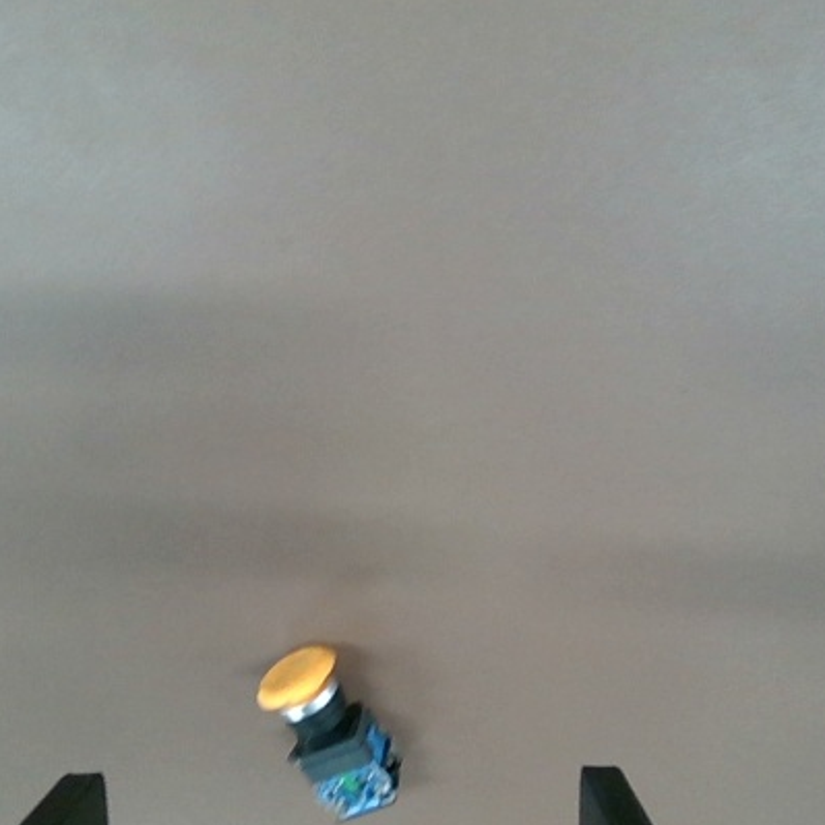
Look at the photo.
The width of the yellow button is 0.038 m.
